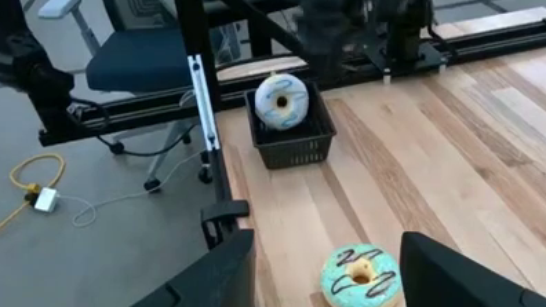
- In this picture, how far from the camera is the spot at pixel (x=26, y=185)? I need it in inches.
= 87.1
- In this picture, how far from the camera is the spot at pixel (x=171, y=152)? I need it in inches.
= 91.1
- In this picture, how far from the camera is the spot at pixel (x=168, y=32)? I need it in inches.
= 80.8
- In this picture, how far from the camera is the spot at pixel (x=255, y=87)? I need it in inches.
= 32.5
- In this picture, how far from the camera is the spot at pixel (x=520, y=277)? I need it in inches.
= 17.7
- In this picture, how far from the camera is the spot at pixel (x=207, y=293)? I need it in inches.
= 2.8
